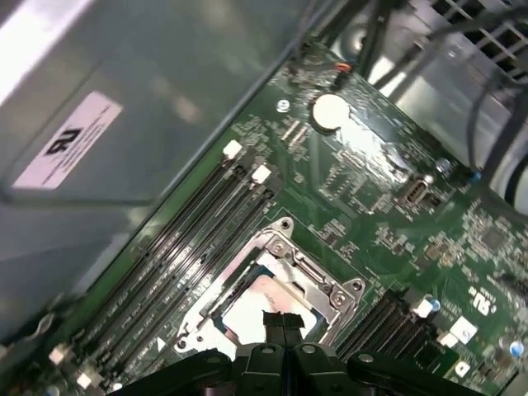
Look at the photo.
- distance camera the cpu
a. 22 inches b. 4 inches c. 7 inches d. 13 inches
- c
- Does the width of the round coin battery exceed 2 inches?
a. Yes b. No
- b
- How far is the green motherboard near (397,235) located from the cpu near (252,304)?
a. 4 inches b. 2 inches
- a
